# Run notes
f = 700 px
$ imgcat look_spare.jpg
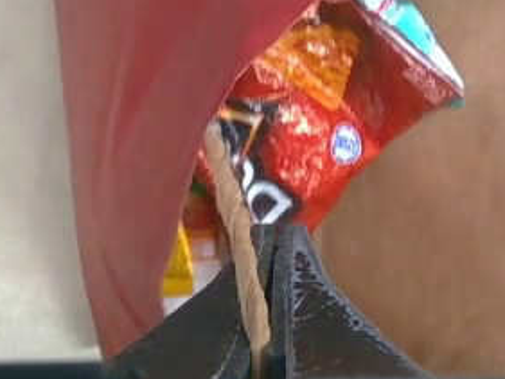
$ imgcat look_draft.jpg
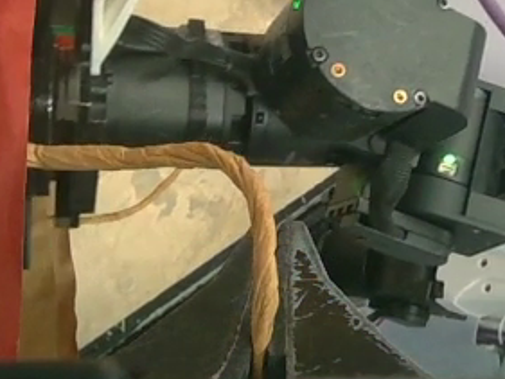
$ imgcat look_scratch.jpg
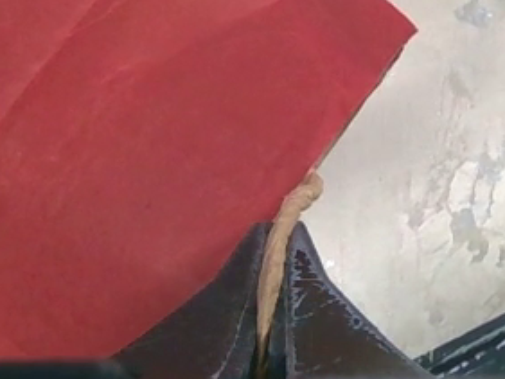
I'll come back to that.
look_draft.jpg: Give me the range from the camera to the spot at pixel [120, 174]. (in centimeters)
49.7 cm
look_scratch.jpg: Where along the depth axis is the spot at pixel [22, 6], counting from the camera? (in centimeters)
22.7 cm
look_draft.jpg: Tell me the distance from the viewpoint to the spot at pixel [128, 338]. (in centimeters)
51.5 cm
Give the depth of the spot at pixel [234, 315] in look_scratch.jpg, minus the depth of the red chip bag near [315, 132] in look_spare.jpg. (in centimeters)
-32.1 cm
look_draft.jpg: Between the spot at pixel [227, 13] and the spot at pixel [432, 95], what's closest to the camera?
the spot at pixel [432, 95]
